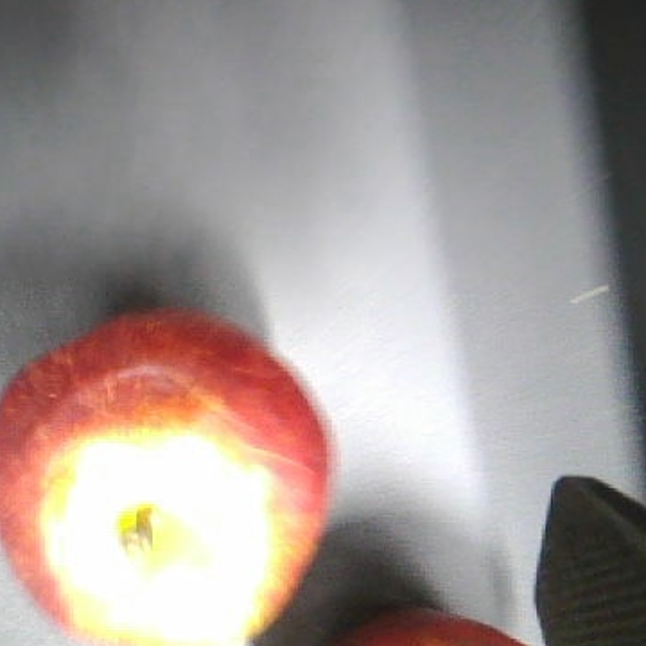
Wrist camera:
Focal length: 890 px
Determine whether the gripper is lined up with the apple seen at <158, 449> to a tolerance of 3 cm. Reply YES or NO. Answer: YES
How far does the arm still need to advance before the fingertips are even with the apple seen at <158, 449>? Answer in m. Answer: 0.035 m
